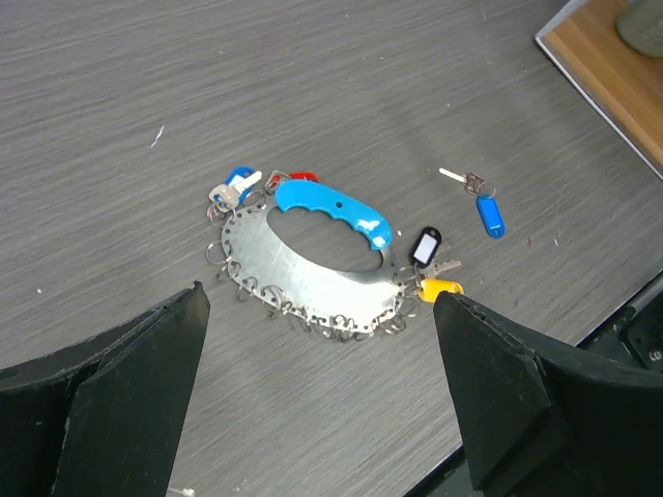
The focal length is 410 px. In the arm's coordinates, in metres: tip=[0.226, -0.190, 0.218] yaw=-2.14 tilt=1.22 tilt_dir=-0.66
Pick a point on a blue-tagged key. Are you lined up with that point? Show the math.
Blue-tagged key: at (474, 185)
Spot straight below the gripper: (266, 350)
Offset right in the image ≈ 0.213 m
Offset up in the image ≈ 0.175 m
Image right, in the arm's axes = (cos(yaw), sin(yaw)) = (cos(-2.14), sin(-2.14)) = (-0.539, -0.842)
Image up, in the arm's axes = (-sin(yaw), cos(yaw)) = (0.842, -0.539)
Move = offset right · image right + offset up · image up = 0.213 · (-0.539, -0.842) + 0.175 · (0.842, -0.539) = (0.033, -0.274) m
Goal = tip + move = (0.226, -0.190) + (0.033, -0.274) = (0.259, -0.464) m
Distance to move = √(0.033² + (-0.274)²) = 0.276 m
Lined up (within 0.02 m)? 0.276 ≥ 0.02, so no
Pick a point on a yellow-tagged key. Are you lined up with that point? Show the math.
Yellow-tagged key: at (427, 290)
Spot straight below the gripper: (266, 350)
Offset right in the image ≈ 0.146 m
Offset up in the image ≈ 0.057 m
Image right, in the arm's axes = (cos(yaw), sin(yaw)) = (cos(-2.14), sin(-2.14)) = (-0.539, -0.842)
Image up, in the arm's axes = (-sin(yaw), cos(yaw)) = (0.842, -0.539)
Move = offset right · image right + offset up · image up = 0.146 · (-0.539, -0.842) + 0.057 · (0.842, -0.539) = (-0.031, -0.154) m
Goal = tip + move = (0.226, -0.190) + (-0.031, -0.154) = (0.195, -0.344) m
Distance to move = √((-0.031)² + (-0.154)²) = 0.157 m
Lined up (within 0.02 m)? 0.157 ≥ 0.02, so no
